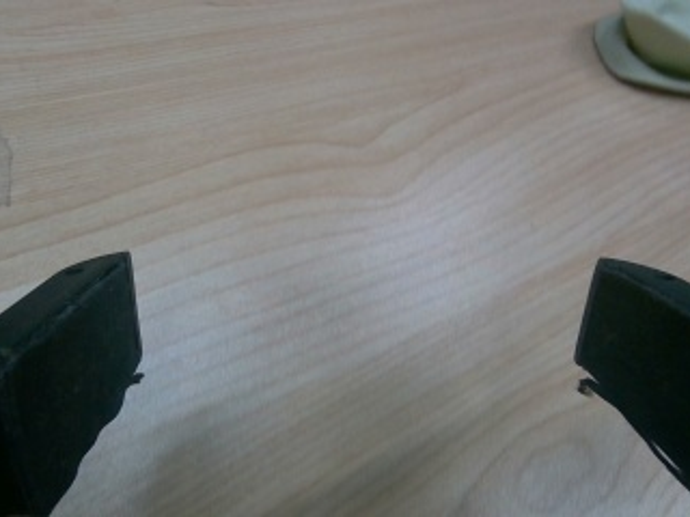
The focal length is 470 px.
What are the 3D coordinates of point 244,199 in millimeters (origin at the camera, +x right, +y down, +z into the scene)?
(-34, -20, 155)

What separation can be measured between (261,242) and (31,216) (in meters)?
0.072

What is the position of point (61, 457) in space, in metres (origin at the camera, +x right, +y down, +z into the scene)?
(-0.040, 0.028, 0.064)

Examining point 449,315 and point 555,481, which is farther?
point 449,315

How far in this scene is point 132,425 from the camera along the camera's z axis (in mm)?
111

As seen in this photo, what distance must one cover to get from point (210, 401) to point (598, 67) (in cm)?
22.9

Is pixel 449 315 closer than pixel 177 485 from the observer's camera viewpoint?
No

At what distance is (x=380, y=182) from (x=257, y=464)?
0.101 metres

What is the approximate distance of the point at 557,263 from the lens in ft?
0.517

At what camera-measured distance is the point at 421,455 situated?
11.7 cm

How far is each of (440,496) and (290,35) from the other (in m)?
0.192

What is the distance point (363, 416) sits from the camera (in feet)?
0.393

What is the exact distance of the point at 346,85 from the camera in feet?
0.643

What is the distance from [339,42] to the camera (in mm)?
213

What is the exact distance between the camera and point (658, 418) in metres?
0.078

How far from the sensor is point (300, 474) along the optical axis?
0.110m

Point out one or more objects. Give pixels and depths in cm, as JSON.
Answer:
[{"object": "green bowl", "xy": [686, 50], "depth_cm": 21.5}]

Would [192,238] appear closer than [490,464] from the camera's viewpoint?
No
